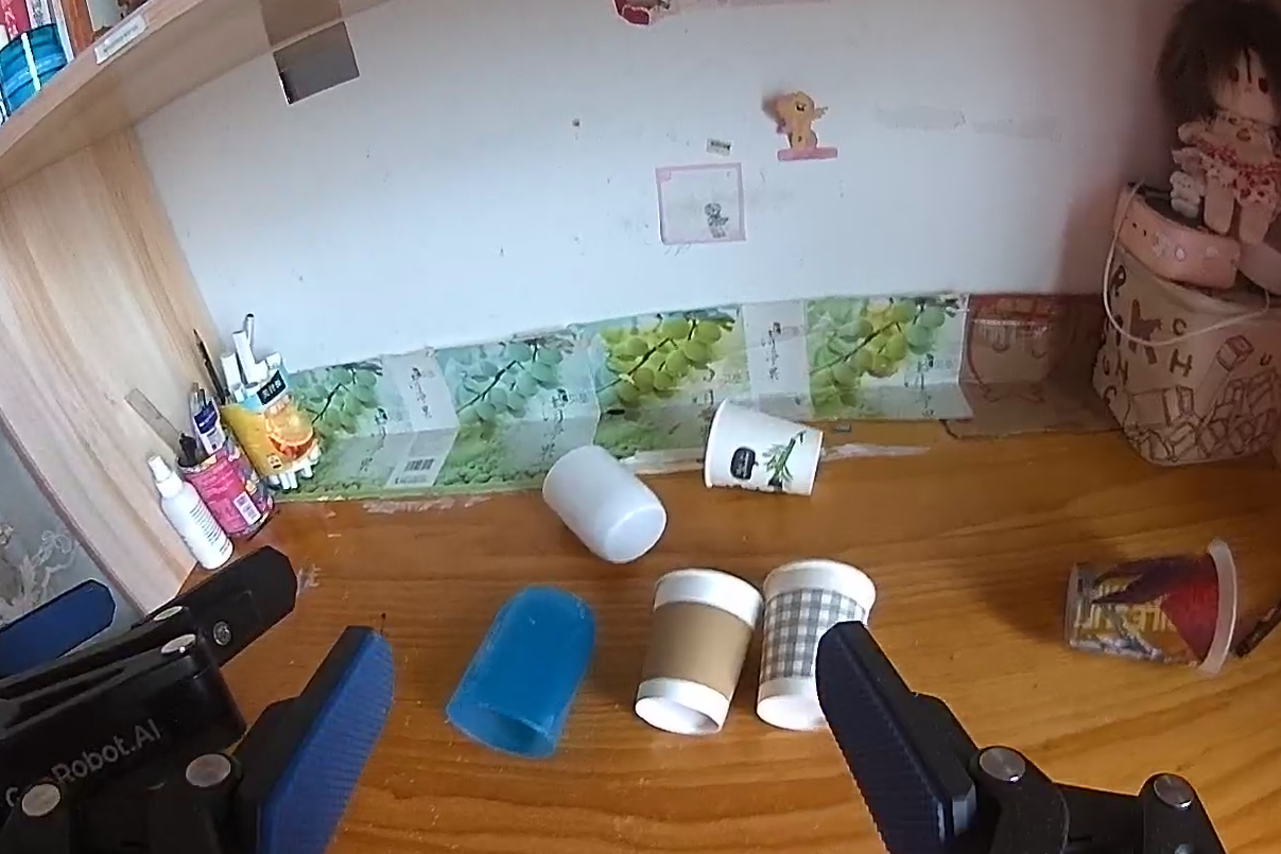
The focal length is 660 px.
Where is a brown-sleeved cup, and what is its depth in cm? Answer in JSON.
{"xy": [706, 614], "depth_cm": 37.1}
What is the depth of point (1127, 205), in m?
0.403
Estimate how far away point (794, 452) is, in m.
0.488
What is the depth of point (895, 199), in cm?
48.8
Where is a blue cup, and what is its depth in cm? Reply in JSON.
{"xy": [512, 700], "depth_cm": 35.3}
